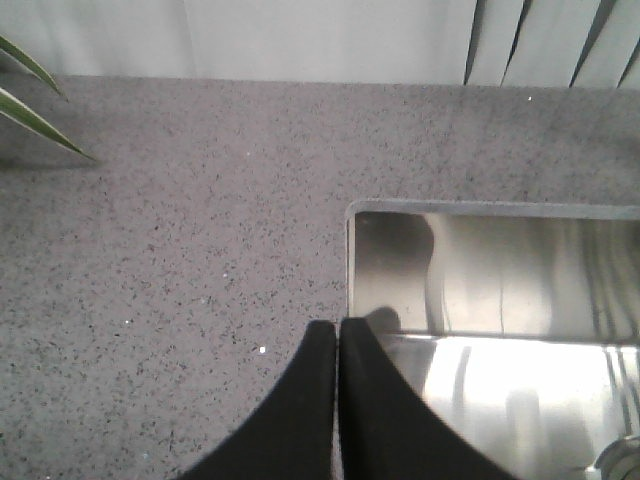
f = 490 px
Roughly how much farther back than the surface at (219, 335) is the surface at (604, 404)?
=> Looks like 0.206 meters.
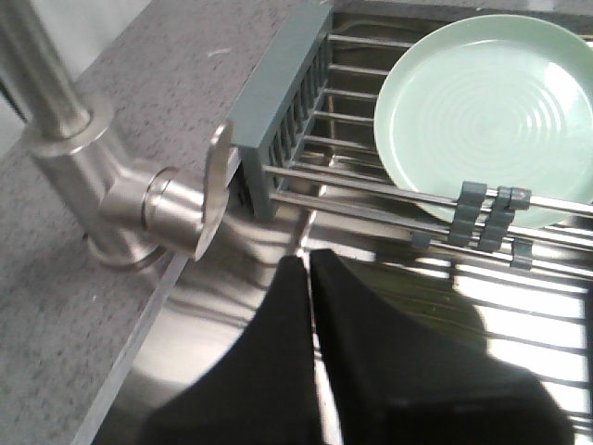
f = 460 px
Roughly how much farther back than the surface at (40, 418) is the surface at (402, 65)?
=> Looks like 0.159 meters.
